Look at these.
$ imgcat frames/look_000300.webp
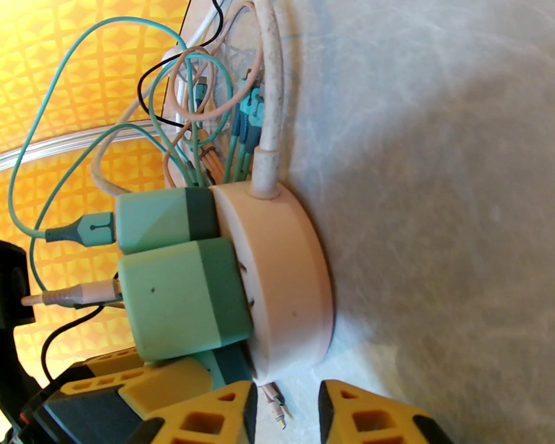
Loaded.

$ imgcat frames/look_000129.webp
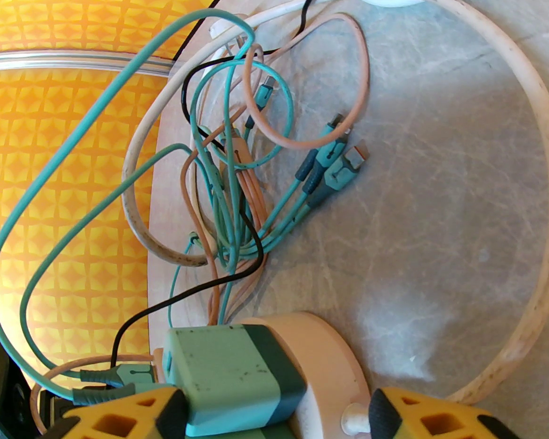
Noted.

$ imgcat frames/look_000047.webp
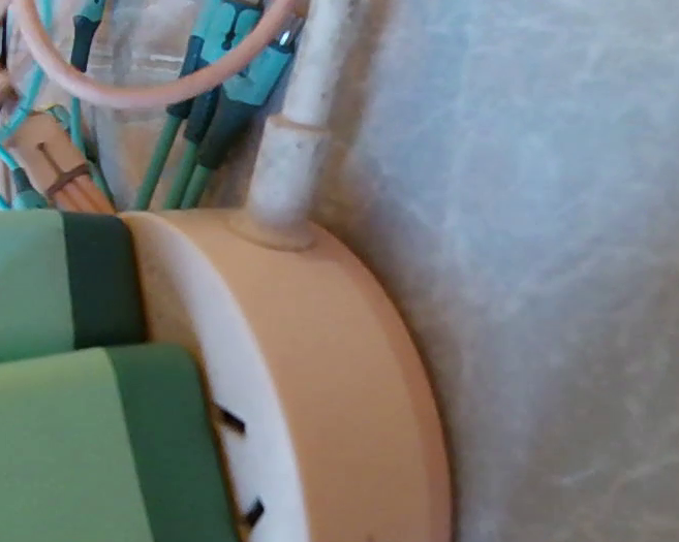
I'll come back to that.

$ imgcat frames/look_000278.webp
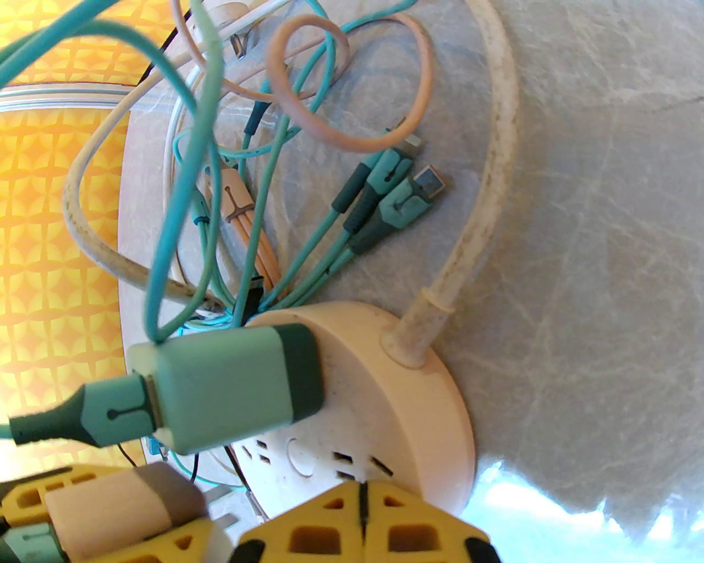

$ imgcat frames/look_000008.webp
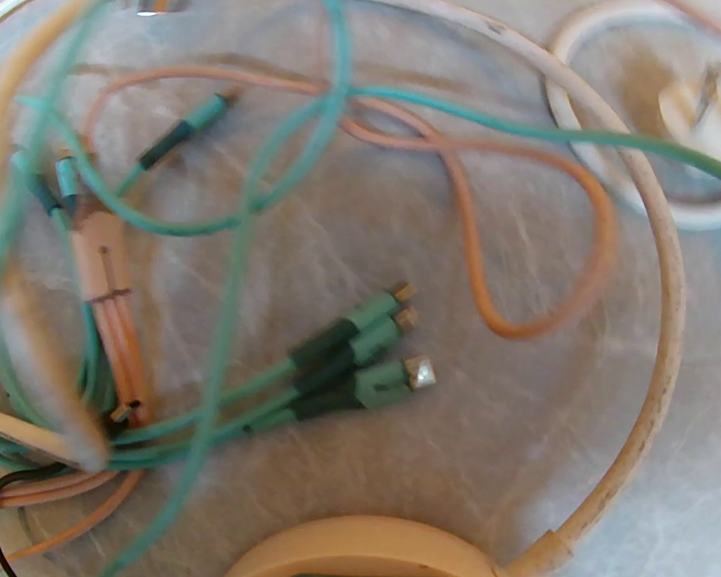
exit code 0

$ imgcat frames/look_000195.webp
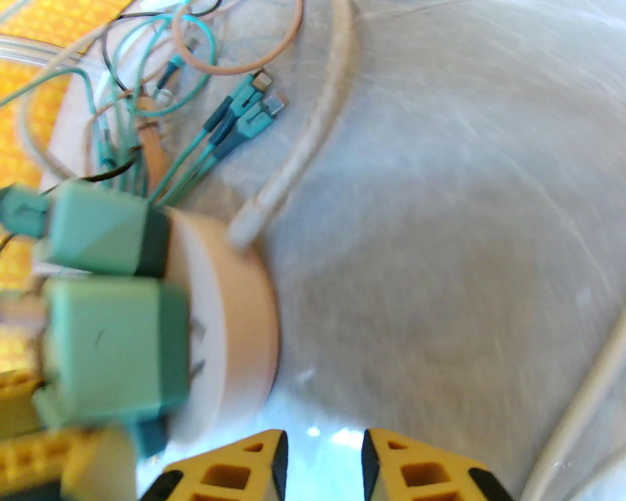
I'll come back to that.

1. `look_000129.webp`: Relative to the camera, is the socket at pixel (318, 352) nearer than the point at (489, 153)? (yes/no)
No.
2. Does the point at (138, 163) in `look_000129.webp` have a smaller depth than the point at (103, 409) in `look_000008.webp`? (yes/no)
No.
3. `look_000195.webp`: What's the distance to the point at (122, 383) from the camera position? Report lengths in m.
~0.074 m.
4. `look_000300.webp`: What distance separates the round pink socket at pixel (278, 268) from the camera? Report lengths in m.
~0.098 m.
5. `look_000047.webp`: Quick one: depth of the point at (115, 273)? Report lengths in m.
~0.106 m.
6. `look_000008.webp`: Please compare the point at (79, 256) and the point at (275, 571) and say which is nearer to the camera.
The point at (275, 571).
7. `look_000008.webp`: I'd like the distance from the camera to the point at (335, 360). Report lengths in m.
~0.139 m.
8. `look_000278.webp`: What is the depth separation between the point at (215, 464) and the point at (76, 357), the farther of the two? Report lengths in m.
~0.207 m.
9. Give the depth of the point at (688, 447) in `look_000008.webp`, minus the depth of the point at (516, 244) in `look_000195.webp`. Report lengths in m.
0.063 m.
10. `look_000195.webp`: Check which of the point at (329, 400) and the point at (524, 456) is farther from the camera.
The point at (329, 400).
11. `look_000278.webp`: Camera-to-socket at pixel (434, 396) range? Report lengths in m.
~0.094 m.
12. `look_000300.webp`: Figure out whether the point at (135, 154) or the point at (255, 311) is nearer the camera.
The point at (255, 311).
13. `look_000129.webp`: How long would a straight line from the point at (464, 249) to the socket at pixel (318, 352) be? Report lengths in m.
~0.068 m.
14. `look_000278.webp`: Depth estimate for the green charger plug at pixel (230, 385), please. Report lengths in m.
~0.085 m.
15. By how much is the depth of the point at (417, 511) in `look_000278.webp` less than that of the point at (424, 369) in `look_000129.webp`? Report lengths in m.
0.023 m.
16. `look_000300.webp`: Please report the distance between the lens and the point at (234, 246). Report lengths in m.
~0.109 m.
